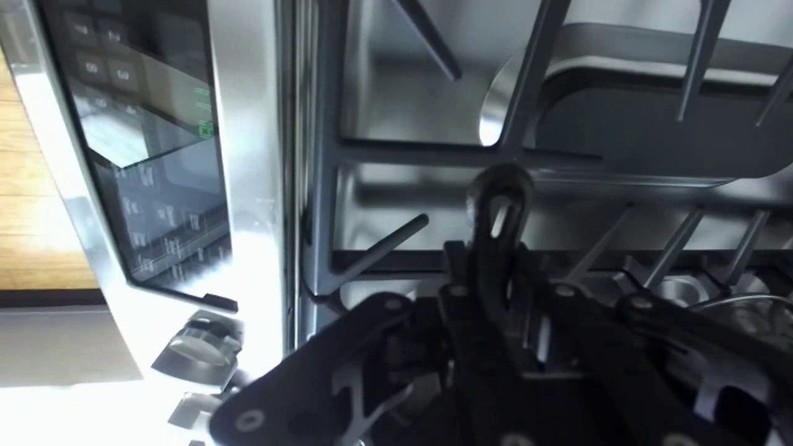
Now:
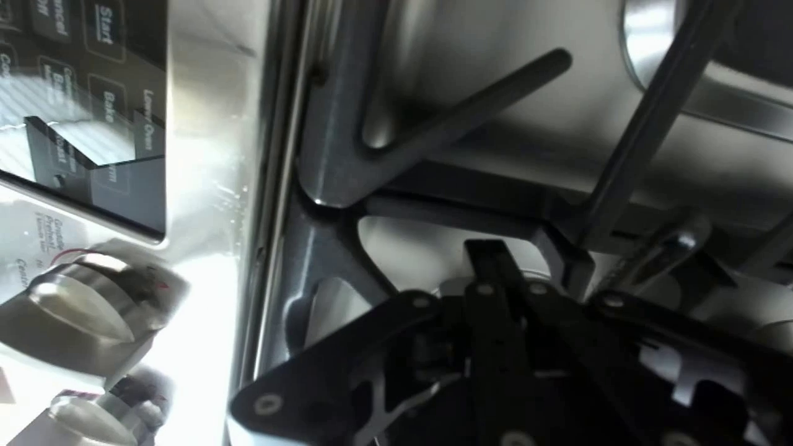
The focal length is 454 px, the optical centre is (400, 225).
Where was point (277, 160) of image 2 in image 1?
[291, 268]
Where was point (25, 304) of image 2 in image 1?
[167, 351]
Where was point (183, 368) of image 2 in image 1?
[253, 370]
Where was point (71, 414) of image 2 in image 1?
[193, 401]
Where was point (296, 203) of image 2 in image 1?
[304, 291]
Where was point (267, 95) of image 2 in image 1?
[283, 246]
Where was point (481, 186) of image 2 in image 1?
[405, 259]
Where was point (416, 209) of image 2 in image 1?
[371, 276]
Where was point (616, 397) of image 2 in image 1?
on the gripper
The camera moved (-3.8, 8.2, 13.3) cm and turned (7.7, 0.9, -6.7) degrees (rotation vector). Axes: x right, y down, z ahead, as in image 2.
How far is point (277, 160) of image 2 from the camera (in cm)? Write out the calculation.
Same point in image 1: (291, 268)
Lens distortion: small
With the camera's turn undone = (291, 268) rotated by (-7.7, -0.9, 6.7) degrees = (273, 317)
Shift in y = 317 − 160 = 157 px
Pixels from centre = 317 − 225 = 92 px
Depth = (focal length × move down − pixels from centre × move ahead) ÷ shift = (454 × 8.2 − 92 × 13.3) ÷ 157 = (3722.8 − 1223.6) ÷ 157 = 2499.2 ÷ 157 = 15.9 cm
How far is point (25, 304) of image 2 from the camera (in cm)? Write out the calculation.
Same point in image 1: (167, 351)
Lens distortion: small
With the camera's turn undone = (167, 351) rotated by (-7.7, -0.9, 6.7) degrees = (130, 390)
Shift in x = 130 − 25 = 105 px
Pixels from centre = 130 − 400 = -270 px
Depth = (focal length × move right − pixels from centre × move ahead) ÷ shift = (454 × (-3.8) − (-270) × 13.3) ÷ 105 = (-1725.2 − (-3591)) ÷ 105 = 1865.8 ÷ 105 = 17.8 cm
